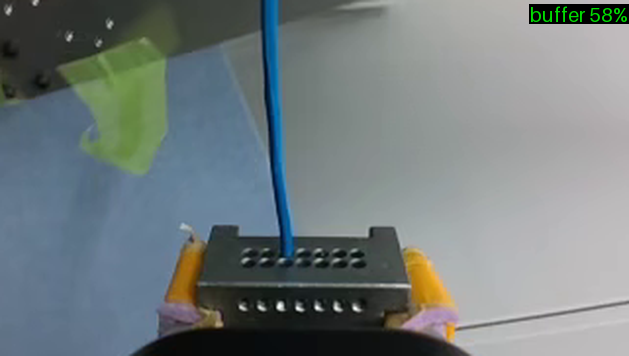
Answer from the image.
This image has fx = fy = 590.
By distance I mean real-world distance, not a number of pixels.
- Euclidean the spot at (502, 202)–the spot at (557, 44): 19 centimeters
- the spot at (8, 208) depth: 58 centimeters
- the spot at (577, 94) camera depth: 70 centimeters
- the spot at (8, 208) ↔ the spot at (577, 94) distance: 63 centimeters
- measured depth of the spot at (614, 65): 69 centimeters
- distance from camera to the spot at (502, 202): 72 centimeters
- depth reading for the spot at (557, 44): 69 centimeters
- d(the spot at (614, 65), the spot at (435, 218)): 27 centimeters
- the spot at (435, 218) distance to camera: 72 centimeters
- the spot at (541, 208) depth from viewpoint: 72 centimeters
